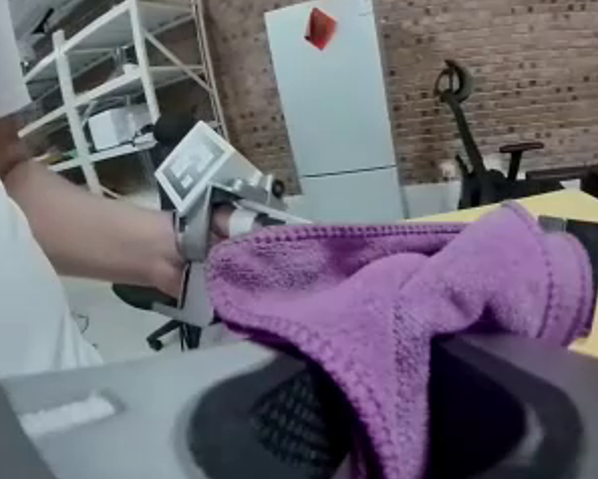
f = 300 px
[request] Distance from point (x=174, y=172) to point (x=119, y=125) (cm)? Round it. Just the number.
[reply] 203
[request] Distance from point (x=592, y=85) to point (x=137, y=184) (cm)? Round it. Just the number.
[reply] 342
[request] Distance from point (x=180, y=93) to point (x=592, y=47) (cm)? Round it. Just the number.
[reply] 281
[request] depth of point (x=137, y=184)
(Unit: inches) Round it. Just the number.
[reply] 102
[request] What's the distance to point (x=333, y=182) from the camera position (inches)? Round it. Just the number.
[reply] 57
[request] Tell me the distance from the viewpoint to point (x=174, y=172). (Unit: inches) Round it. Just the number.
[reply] 10
